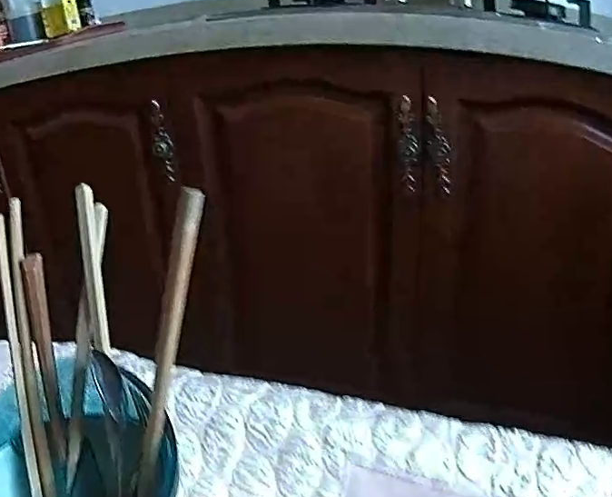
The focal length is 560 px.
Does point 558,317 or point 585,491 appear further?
point 558,317

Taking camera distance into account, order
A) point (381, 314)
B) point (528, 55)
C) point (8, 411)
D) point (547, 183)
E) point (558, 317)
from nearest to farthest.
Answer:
point (8, 411) < point (528, 55) < point (547, 183) < point (558, 317) < point (381, 314)

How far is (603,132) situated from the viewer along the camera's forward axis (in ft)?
2.396

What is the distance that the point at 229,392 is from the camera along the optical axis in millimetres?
374

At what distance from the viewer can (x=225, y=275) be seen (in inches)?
39.80

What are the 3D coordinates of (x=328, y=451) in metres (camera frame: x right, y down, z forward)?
(0.016, 0.126, 0.338)

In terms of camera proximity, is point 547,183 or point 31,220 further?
point 31,220

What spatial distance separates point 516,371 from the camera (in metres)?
0.939

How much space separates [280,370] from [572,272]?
1.909 ft

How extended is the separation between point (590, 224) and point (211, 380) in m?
0.668

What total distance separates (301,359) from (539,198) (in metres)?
0.534

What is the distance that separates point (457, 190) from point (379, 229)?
0.473 ft

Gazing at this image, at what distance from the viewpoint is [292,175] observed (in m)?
0.896

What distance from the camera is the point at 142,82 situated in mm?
874

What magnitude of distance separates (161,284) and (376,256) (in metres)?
0.419

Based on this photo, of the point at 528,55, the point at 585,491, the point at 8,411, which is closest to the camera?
the point at 8,411

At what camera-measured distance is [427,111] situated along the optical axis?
0.795 m

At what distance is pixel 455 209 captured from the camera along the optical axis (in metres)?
0.847

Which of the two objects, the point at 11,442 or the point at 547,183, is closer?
the point at 11,442

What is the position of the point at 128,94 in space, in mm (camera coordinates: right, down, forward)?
(-278, -269, 890)

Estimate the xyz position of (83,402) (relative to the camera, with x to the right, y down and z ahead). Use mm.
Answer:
(-115, 78, 268)

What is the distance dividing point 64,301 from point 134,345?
185 mm

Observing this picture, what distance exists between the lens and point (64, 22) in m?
1.176
